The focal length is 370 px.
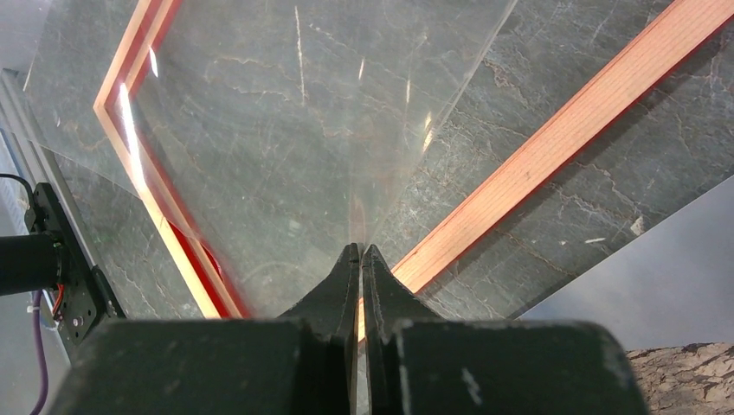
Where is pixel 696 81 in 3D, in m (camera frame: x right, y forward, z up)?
(0.135, 0.151, 0.052)

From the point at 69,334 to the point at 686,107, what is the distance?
567 millimetres

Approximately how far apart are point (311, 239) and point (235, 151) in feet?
0.32

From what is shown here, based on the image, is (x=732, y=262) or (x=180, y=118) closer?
(x=732, y=262)

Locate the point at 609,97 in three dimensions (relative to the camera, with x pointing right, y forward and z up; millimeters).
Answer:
(107, 162, 49)

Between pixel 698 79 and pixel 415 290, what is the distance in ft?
0.52

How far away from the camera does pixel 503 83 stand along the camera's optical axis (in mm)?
189

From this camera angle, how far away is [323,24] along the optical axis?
0.804 feet

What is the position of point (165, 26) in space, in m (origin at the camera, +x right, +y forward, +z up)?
(-0.179, 0.333, 0.164)

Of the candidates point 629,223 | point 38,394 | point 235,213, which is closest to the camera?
point 629,223

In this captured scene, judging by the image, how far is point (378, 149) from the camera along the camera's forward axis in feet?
0.74

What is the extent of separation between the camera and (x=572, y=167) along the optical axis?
0.572 feet

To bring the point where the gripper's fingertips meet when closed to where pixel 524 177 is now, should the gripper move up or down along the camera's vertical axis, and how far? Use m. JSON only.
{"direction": "up", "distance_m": 0.032}

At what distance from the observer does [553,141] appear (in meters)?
0.17

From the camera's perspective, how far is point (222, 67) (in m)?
0.29

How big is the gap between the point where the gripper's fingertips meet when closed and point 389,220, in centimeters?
7.6

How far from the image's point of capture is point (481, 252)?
0.644 ft

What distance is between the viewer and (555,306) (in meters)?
0.17

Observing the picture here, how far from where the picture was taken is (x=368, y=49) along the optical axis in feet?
0.75

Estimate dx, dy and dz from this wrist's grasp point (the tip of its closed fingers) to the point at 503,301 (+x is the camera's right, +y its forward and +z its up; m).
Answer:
(0.072, 0.041, -0.030)

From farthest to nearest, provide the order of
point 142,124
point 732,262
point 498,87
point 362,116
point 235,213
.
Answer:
point 142,124 > point 235,213 > point 362,116 > point 498,87 > point 732,262

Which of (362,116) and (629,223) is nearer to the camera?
(629,223)

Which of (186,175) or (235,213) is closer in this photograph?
(235,213)

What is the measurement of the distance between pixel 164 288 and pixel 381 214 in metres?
0.24

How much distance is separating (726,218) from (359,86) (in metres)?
0.19

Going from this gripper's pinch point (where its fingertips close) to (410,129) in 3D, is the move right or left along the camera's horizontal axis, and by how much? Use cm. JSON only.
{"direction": "right", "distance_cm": 2.7}

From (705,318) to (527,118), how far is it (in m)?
0.11
